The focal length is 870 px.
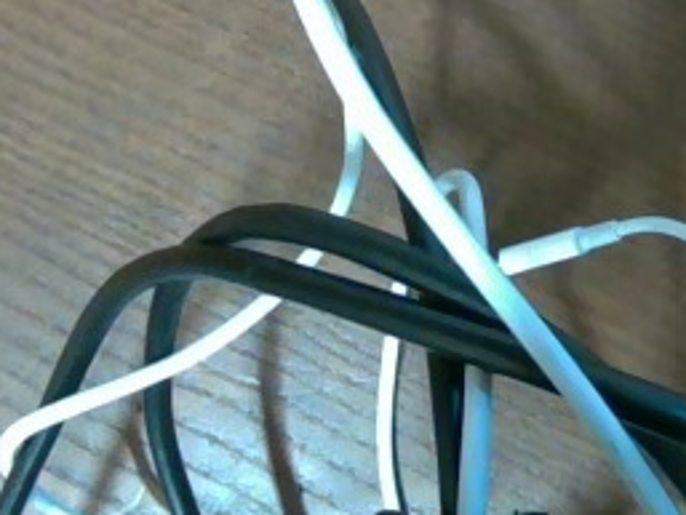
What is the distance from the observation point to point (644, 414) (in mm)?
93

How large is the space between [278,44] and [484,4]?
46 mm

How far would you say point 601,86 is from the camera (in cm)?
18.4

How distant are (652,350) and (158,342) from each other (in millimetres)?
105

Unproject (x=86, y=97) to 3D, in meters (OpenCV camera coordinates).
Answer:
(-0.054, -0.035, 0.197)

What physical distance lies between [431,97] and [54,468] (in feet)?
0.37

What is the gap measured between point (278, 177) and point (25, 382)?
7.0cm

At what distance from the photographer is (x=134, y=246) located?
0.20 metres

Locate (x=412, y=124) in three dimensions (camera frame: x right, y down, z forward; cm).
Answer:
(1.6, -2.9, 18.8)

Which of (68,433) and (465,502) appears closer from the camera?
(465,502)

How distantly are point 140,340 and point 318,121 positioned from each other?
61 mm

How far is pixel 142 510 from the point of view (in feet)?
0.63

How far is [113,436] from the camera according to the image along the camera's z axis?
0.19 meters

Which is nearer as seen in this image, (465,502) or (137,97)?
(465,502)

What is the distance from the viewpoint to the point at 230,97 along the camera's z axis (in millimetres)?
193

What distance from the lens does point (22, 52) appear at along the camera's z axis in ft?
0.65

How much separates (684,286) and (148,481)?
0.12 metres

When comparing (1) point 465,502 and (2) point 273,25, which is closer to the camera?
(1) point 465,502

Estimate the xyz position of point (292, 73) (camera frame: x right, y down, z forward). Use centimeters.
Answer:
(-1.0, -4.0, 19.2)

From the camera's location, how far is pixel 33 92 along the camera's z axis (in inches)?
7.82

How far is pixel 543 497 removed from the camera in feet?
0.60
